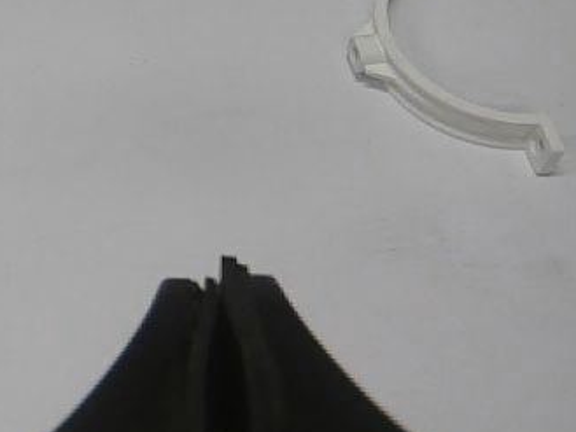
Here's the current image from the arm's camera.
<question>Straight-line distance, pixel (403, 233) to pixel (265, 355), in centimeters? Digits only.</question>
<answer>28.9</answer>
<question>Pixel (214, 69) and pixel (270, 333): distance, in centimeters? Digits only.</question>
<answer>32.1</answer>
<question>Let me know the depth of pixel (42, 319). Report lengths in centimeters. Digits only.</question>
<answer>33.9</answer>
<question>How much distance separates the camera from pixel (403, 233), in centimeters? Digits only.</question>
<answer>38.1</answer>
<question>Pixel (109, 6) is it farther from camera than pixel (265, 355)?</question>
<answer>Yep</answer>
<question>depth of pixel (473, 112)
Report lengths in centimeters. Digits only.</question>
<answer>39.6</answer>
